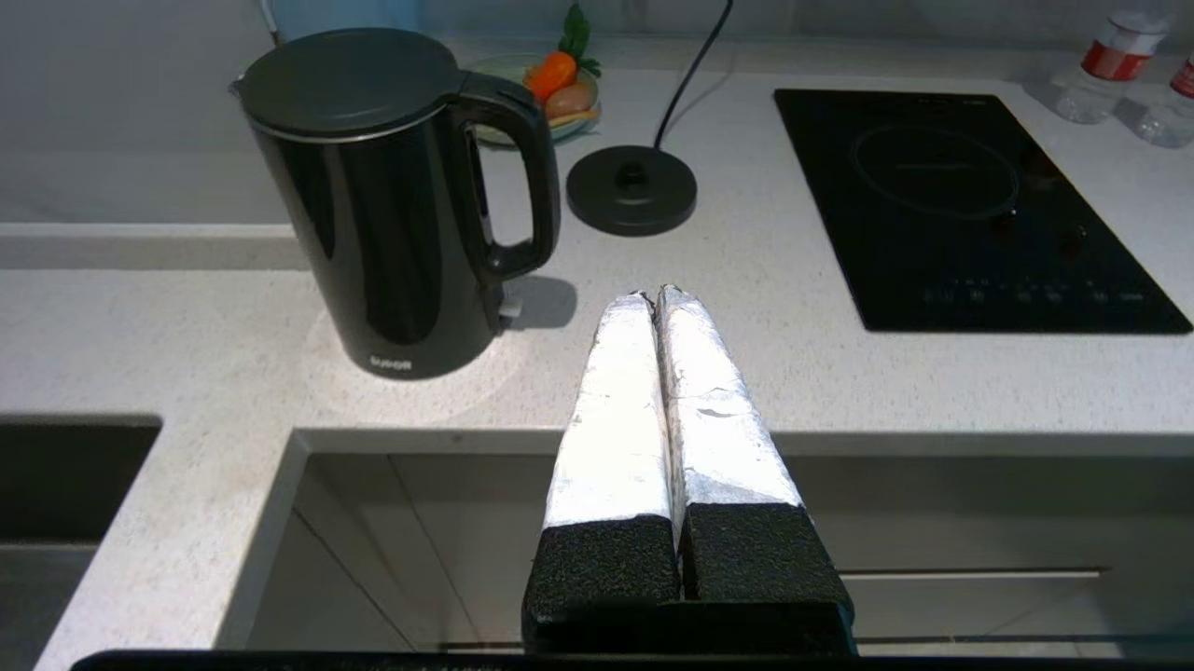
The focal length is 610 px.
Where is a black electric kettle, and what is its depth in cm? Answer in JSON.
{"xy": [362, 103], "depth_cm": 33.9}
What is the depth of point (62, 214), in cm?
53.0
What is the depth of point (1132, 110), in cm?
79.3
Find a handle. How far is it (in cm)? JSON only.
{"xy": [495, 103], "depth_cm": 35.7}
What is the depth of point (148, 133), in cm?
47.2
